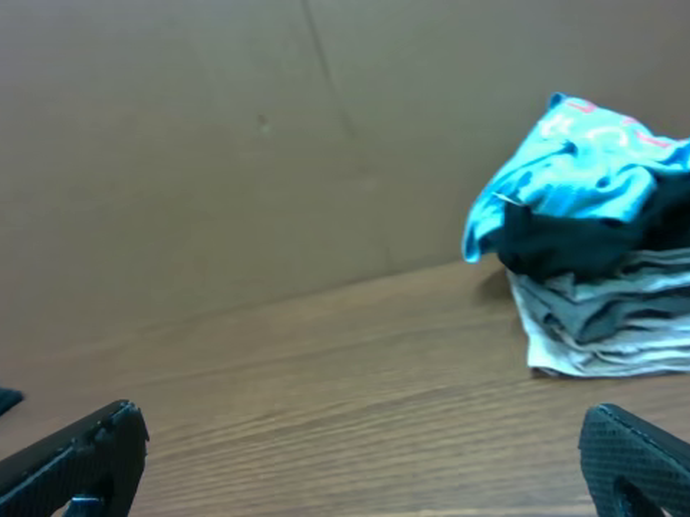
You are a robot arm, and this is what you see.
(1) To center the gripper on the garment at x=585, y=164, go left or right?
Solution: Right.
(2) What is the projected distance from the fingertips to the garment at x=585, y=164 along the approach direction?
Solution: 29.4 centimetres.
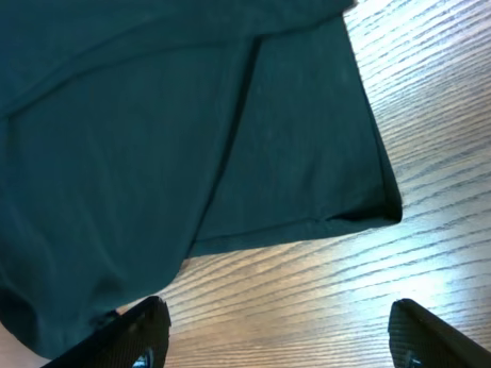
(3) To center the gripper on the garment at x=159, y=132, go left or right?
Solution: Left.
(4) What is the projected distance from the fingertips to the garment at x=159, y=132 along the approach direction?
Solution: 18.9 centimetres.
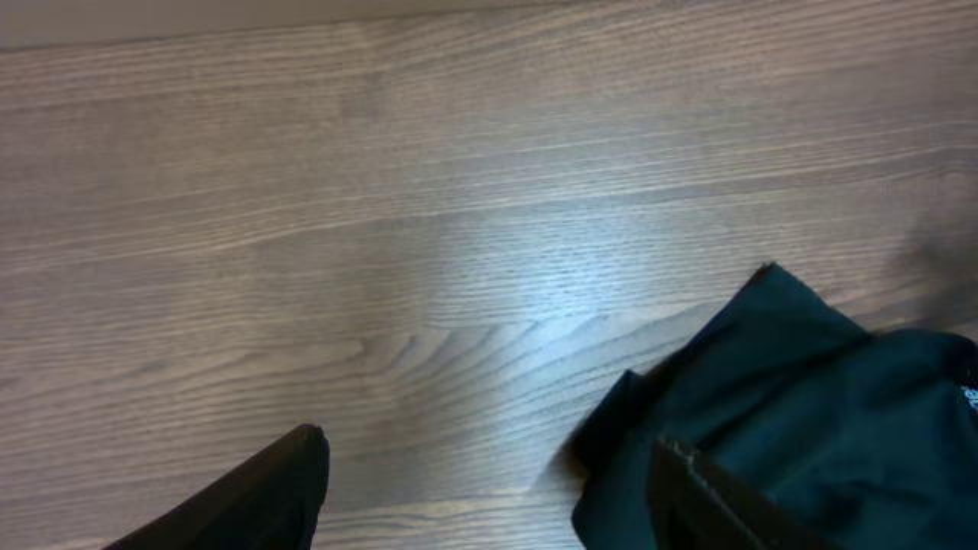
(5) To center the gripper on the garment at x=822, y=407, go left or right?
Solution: Right.
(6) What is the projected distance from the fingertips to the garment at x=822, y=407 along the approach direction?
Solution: 21.0 centimetres.
